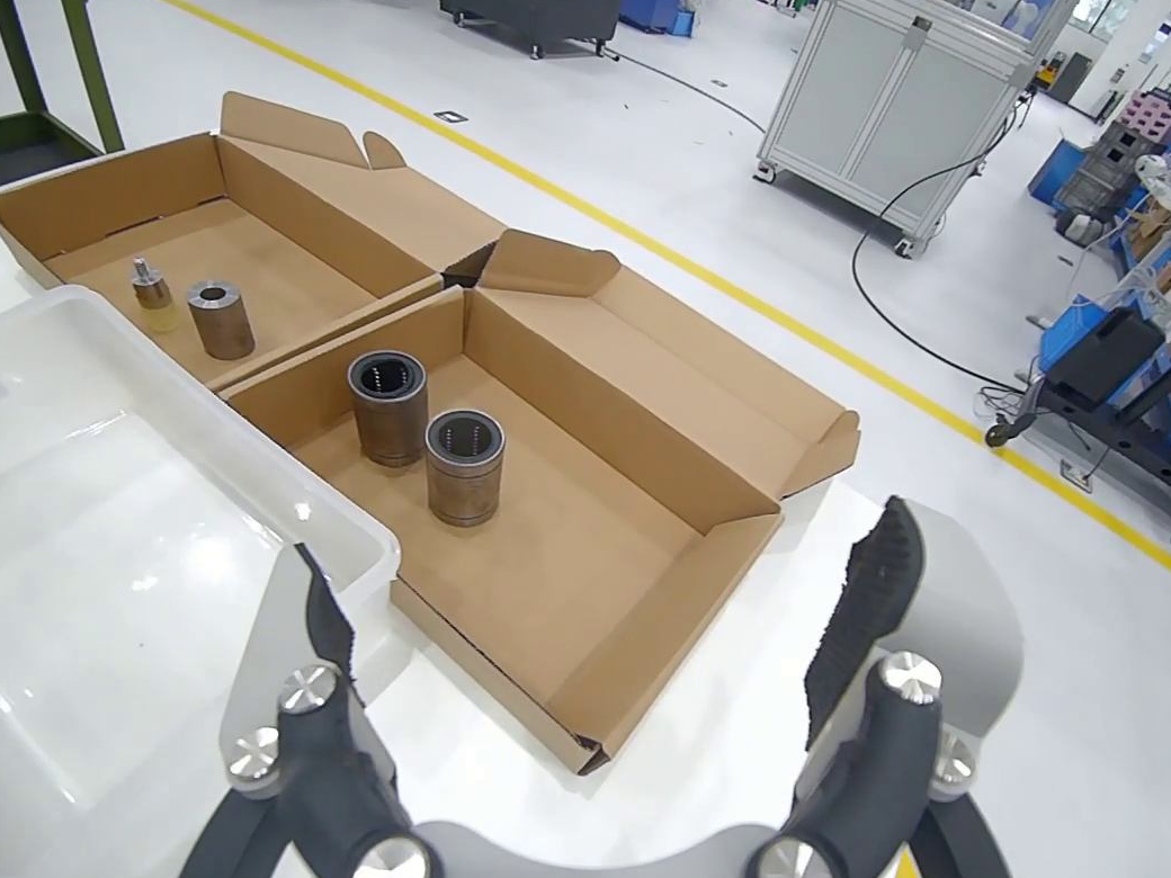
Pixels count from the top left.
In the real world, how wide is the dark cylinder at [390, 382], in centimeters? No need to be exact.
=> roughly 5 cm
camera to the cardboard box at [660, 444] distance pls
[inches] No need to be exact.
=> roughly 17 in
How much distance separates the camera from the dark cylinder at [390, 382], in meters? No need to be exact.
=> roughly 0.39 m
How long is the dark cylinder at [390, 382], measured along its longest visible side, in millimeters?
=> roughly 85 mm
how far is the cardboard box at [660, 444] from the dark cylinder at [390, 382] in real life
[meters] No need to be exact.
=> roughly 0.21 m
